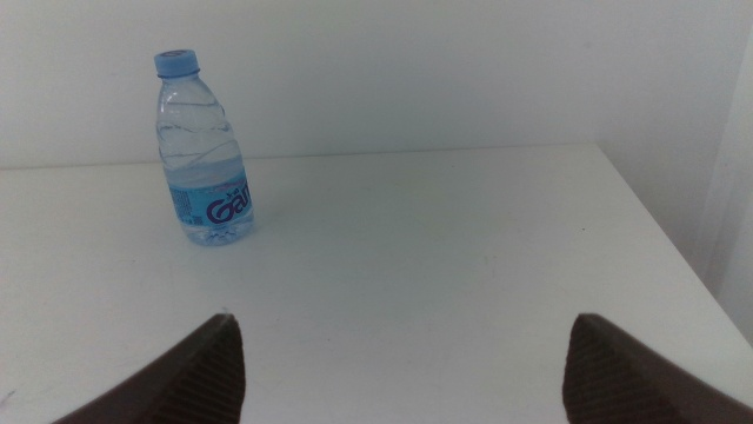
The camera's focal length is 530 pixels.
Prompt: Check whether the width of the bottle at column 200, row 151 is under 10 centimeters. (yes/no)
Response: yes

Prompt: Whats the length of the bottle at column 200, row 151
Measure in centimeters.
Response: Around 16.9 centimeters long.

